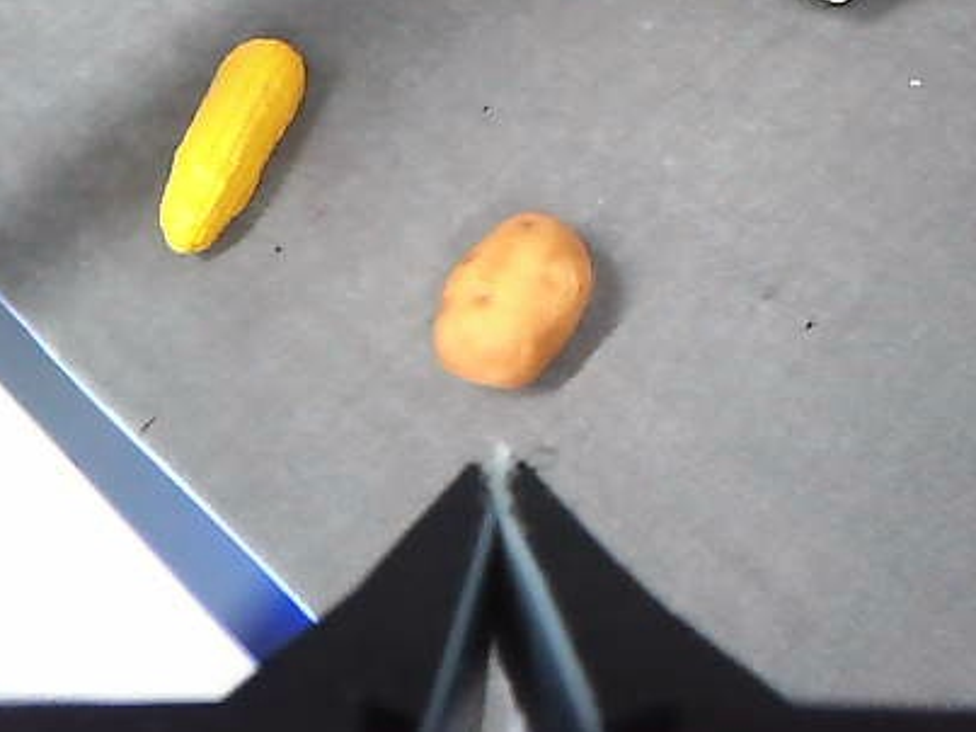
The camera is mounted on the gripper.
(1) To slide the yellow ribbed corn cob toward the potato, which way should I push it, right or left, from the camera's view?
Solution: Right
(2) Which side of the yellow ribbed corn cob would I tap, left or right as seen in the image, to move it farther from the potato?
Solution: Right
